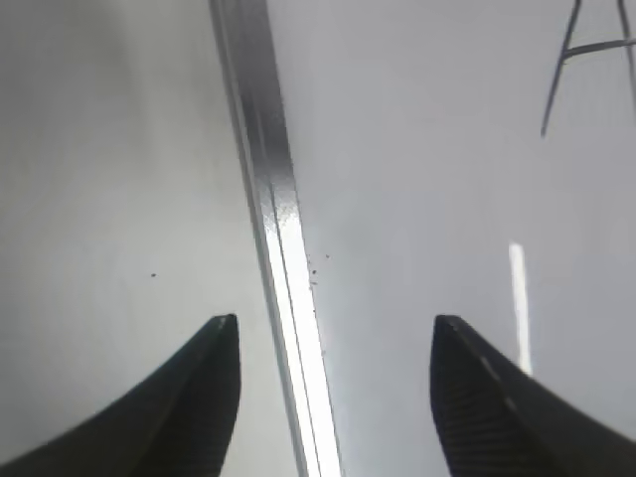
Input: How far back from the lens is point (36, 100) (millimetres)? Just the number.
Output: 177
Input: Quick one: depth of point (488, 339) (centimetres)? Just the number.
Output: 25.2
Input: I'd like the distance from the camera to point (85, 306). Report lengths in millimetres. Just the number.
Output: 198
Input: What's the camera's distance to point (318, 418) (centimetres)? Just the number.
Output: 23.4
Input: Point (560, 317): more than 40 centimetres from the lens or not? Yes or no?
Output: no
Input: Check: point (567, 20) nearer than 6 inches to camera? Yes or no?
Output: no
